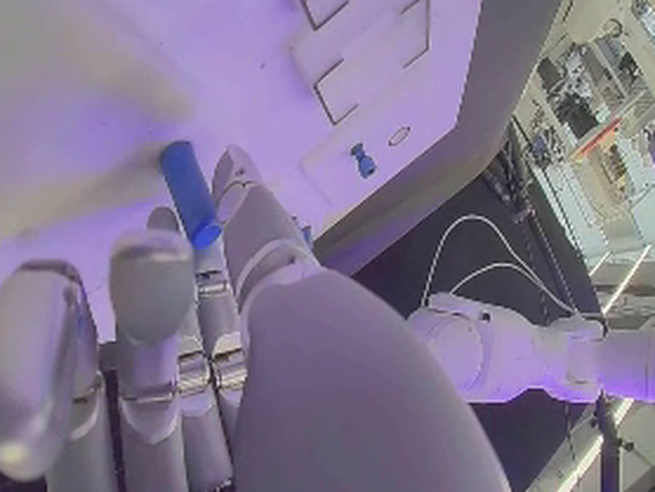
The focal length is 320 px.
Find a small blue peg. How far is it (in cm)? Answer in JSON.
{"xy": [187, 191], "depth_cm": 12.6}
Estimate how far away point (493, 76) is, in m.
0.267
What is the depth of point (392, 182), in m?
0.370
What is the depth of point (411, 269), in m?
0.752
